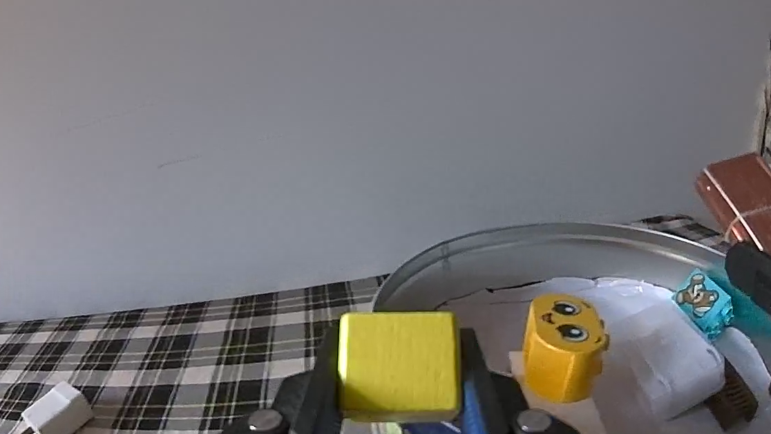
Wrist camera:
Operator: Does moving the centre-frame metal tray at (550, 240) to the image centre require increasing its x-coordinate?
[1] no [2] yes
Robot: 1
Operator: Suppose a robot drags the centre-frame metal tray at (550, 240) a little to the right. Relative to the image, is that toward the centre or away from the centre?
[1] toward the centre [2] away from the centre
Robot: 2
